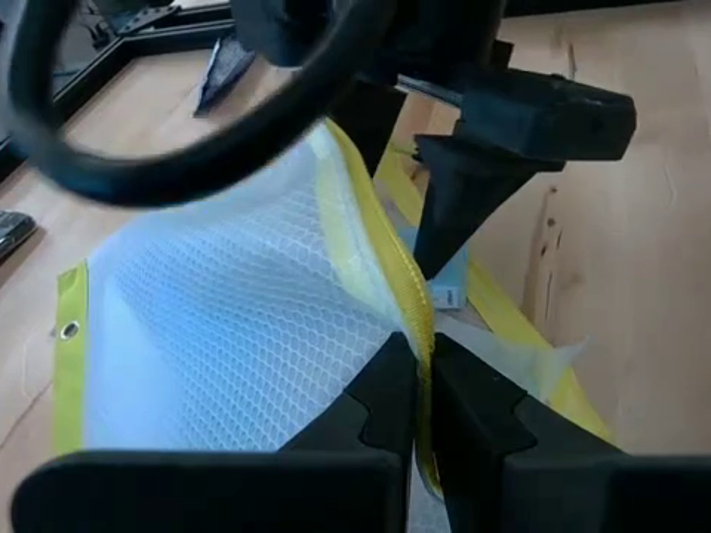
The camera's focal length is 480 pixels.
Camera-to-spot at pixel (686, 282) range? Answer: Approximately 0.223 m.
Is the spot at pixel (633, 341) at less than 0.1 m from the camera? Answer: No.
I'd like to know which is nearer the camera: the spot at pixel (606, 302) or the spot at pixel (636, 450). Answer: The spot at pixel (636, 450).
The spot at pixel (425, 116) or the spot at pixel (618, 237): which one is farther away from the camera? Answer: The spot at pixel (425, 116).
